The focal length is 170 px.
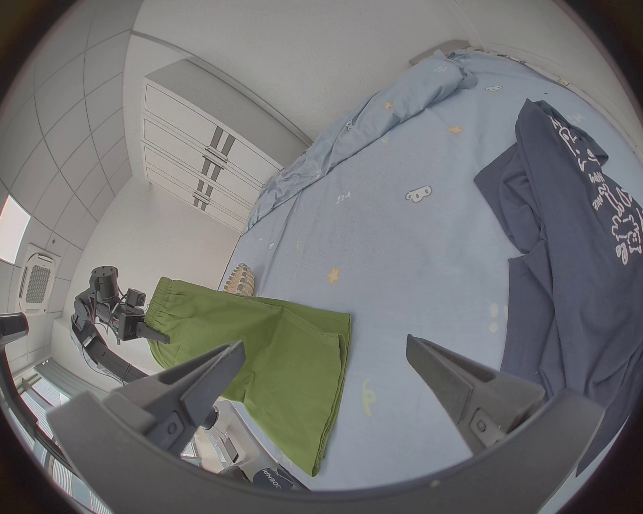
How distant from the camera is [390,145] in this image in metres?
0.430

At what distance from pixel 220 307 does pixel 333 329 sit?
0.733 feet

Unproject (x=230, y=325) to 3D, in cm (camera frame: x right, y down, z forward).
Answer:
(-17.8, 13.3, 30.5)

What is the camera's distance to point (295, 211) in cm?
71.0

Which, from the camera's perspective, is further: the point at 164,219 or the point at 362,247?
the point at 164,219

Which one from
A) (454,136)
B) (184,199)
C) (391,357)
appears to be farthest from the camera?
(184,199)

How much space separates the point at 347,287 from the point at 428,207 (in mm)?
209

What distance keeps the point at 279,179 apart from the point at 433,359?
1.111 m

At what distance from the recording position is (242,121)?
1.127 meters

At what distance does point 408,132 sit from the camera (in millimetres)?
396

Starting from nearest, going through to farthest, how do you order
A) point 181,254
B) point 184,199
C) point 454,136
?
1. point 454,136
2. point 184,199
3. point 181,254

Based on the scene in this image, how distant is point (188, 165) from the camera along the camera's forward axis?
1.428 m

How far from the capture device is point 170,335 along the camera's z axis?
0.245 meters

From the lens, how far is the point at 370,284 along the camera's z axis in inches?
11.49

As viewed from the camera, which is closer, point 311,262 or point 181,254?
point 311,262

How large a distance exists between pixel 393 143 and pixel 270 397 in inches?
27.47

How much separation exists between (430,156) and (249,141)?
1366 mm

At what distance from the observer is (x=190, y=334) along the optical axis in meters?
0.253

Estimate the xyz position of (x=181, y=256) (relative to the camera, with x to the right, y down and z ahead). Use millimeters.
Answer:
(-2283, -30, 2368)

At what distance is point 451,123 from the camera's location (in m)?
0.286

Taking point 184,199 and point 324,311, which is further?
point 184,199

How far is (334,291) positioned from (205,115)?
1589 millimetres

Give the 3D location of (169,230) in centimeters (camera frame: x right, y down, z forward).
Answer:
(-235.2, -43.3, 214.8)
